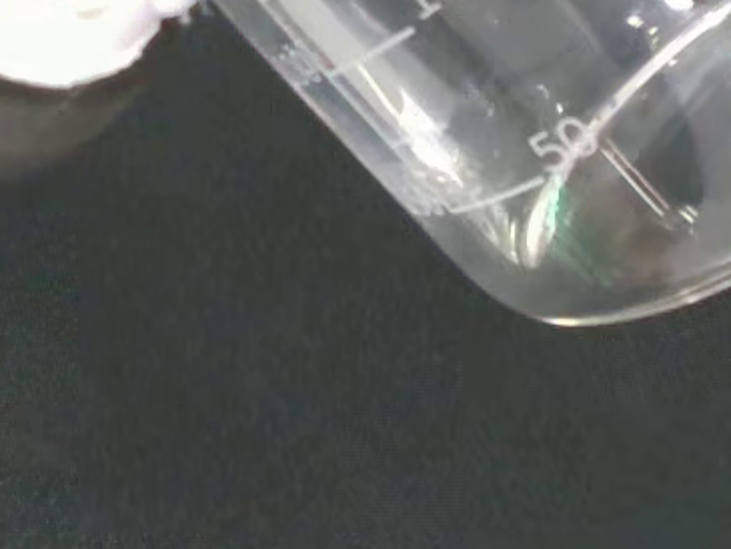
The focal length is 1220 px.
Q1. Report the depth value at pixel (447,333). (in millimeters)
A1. 267 mm.

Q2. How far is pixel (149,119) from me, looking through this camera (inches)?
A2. 9.8 in.

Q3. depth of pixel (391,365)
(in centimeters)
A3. 26.3 cm.

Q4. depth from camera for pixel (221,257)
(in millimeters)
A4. 253 mm.

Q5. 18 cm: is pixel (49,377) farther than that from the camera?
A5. Yes.

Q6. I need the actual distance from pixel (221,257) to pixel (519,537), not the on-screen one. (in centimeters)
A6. 9.1 cm.

